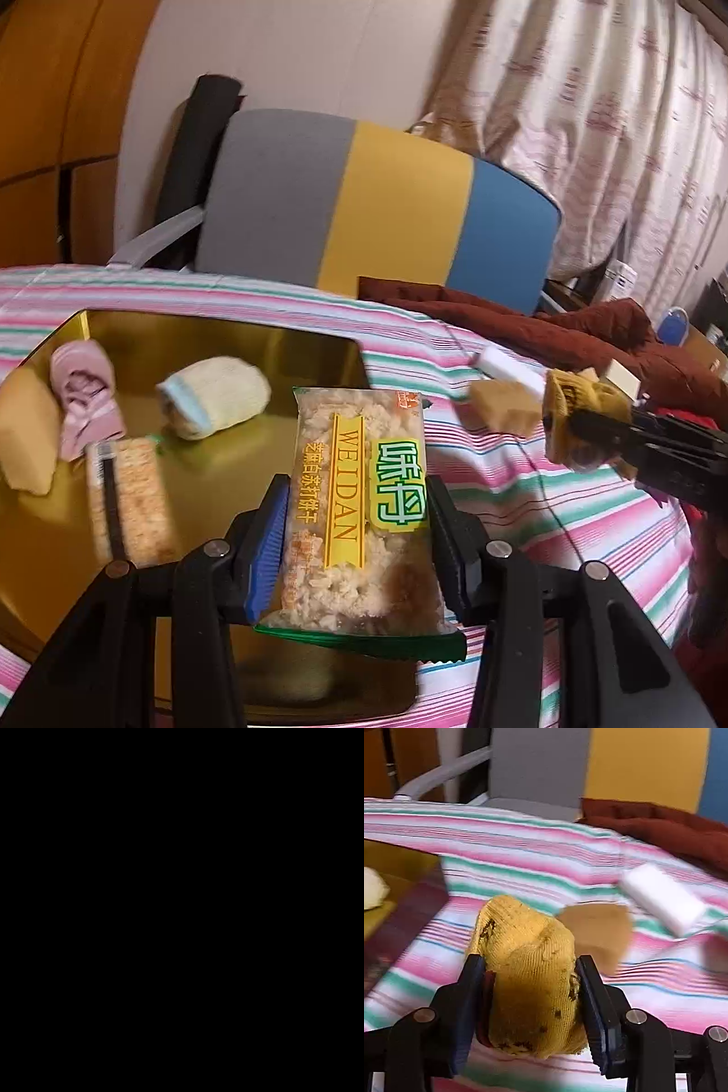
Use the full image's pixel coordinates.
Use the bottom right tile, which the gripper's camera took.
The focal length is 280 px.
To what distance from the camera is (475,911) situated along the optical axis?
29.3 centimetres

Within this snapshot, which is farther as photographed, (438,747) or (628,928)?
(438,747)

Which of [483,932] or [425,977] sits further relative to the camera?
[425,977]

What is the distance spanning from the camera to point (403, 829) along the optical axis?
17.12 inches

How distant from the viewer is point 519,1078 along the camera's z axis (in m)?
0.17

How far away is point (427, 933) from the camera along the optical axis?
0.887ft

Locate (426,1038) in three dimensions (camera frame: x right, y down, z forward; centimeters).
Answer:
(-3.4, 3.8, 7.1)

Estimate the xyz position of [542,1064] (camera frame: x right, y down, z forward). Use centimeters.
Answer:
(-0.1, 11.1, 18.1)

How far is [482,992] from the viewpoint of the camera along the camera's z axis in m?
0.10

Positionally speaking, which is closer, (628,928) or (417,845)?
(628,928)

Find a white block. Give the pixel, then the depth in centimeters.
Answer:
(663, 902), 28.0 centimeters

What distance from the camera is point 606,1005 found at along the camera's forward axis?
0.09m

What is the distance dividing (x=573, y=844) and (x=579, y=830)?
0.151 feet

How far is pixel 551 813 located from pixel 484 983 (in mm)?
866

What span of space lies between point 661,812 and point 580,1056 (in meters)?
0.46

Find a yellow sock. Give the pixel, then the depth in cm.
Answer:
(529, 975), 10.0 cm

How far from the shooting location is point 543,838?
0.40m

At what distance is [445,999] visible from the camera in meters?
0.09

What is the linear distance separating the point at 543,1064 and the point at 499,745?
1018 millimetres
